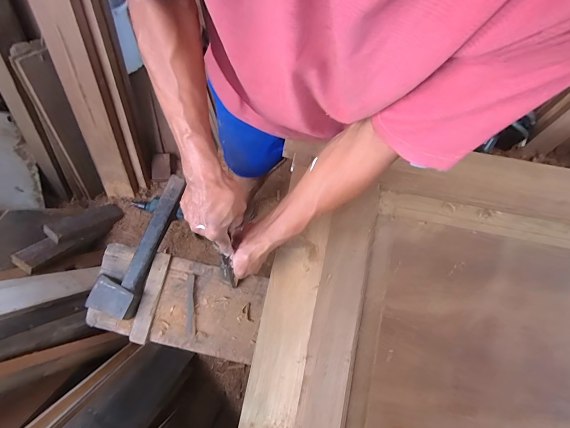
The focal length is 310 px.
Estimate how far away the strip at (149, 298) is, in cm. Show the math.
Endpoints: (163, 252), (137, 343)
Actual size ≈ 20.4 cm
Size in the image = √((163 − 137)² + (343 − 252)²) = 95 px
Distance from the camera = focal length × actual size ÷ size in the image = 310 × 20.4 ÷ 95 = 66.6 cm
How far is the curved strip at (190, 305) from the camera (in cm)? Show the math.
Endpoints: (191, 273), (190, 336)
Actual size ≈ 13.6 cm
Size in the image = √((191 − 190)² + (336 − 273)²) = 63 px
Distance from the camera = focal length × actual size ÷ size in the image = 310 × 13.6 ÷ 63 = 66.9 cm
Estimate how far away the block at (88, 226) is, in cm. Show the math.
Endpoints: (50, 239), (123, 211)
Actual size ≈ 29.4 cm
Size in the image = √((123 − 50)² + (239 − 211)²) = 78 px
Distance from the camera = focal length × actual size ÷ size in the image = 310 × 29.4 ÷ 78 = 116.8 cm
